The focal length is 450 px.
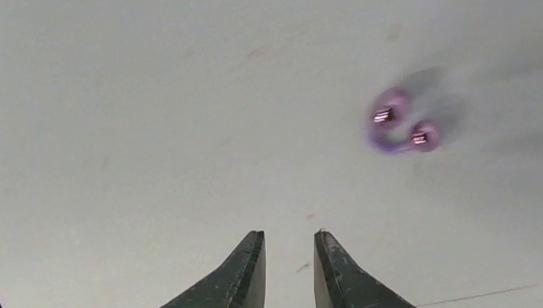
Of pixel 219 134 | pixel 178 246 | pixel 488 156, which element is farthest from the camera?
pixel 178 246

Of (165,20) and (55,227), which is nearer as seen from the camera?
(165,20)

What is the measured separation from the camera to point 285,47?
18.7 centimetres

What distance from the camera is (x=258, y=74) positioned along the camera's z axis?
0.630 ft

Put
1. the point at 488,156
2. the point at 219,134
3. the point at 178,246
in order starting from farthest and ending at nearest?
the point at 178,246 > the point at 219,134 > the point at 488,156

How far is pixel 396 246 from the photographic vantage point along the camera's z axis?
0.644 ft

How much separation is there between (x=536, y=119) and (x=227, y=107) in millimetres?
125

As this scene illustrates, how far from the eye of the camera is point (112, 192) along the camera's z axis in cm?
22.4

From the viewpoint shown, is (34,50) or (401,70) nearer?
(401,70)

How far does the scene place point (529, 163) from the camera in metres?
0.17

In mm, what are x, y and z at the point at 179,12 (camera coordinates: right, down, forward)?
(-38, -58, 193)

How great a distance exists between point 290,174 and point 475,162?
0.254 ft

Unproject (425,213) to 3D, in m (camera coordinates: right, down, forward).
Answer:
(0.066, 0.026, 0.190)

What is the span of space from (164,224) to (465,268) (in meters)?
0.14

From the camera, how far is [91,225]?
232 mm

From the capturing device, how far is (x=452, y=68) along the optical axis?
17.3 centimetres

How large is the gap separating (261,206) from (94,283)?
10.7 cm

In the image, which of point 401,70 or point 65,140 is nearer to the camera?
point 401,70

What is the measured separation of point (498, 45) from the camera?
0.549 feet

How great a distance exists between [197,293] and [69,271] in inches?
7.20

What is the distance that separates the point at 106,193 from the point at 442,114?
160 millimetres

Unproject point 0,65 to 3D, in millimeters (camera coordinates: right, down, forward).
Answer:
(-128, -41, 220)

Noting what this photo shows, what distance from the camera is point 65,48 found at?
0.688ft
